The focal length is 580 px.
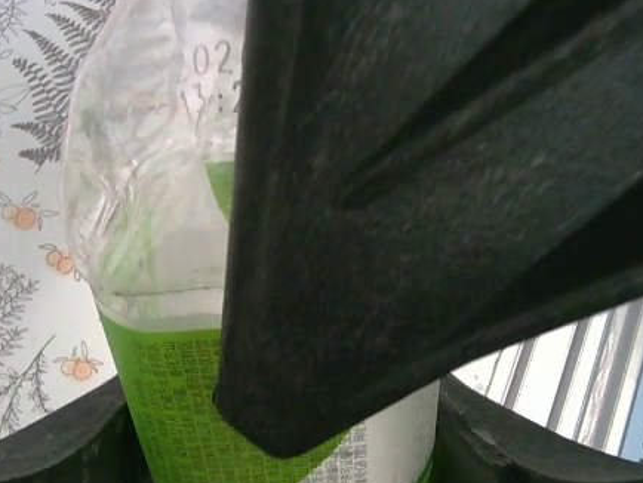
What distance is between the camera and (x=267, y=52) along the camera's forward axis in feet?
0.17

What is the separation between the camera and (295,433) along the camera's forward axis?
66 mm

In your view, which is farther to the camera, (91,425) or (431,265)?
(91,425)

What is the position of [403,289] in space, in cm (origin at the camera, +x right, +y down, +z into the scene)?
(0.8, 0.5, 5.8)

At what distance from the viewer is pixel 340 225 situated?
0.06 metres

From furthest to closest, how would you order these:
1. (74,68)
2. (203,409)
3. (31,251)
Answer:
(74,68), (31,251), (203,409)

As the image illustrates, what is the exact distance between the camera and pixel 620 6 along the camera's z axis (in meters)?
0.05

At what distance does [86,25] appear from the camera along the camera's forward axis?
1.224ft

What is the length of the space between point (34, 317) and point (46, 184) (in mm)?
80

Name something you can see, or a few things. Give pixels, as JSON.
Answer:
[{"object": "green bottle", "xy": [160, 220]}]

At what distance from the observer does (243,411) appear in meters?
0.07

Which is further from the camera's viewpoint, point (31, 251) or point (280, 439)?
point (31, 251)

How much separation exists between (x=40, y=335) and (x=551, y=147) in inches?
12.45

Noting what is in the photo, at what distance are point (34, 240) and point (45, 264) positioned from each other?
0.62 inches

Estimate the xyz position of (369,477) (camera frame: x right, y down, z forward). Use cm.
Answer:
(0.7, 3.6, 8.6)

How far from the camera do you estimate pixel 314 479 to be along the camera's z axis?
8.4cm

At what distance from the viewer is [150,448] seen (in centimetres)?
8.4

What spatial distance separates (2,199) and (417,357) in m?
0.33
